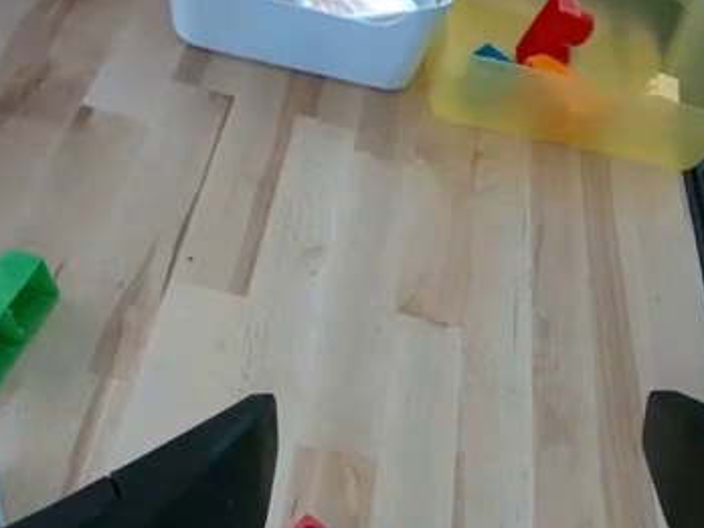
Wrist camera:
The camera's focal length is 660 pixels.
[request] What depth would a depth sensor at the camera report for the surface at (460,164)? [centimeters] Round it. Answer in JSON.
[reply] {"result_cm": 48}
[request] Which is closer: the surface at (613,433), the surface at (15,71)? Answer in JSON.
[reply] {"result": "surface at (613,433)"}
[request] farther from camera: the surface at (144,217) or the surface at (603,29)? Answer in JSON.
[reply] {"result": "surface at (603,29)"}
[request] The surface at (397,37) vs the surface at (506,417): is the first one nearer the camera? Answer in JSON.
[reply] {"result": false}
